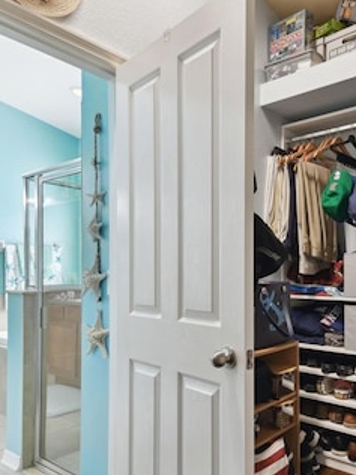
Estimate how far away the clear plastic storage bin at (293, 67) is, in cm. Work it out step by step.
Endpoints: (264, 75), (321, 55)
Real size ≈ 37.0 cm
Apparent size = √((321 − 264)² + (75 − 55)²) = 60 px
Focal length ≈ 400 px
Distance from the camera = focal length × real size ÷ apparent size = 400 × 37.0 ÷ 60 = 246.7 cm
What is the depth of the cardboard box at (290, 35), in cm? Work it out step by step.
Endpoints: (305, 9), (269, 61)
Real size ≈ 40.1 cm
Apparent size = √((305 − 269)² + (61 − 9)²) = 63 px
Distance from the camera = focal length × real size ÷ apparent size = 400 × 40.1 ÷ 63 = 254.6 cm
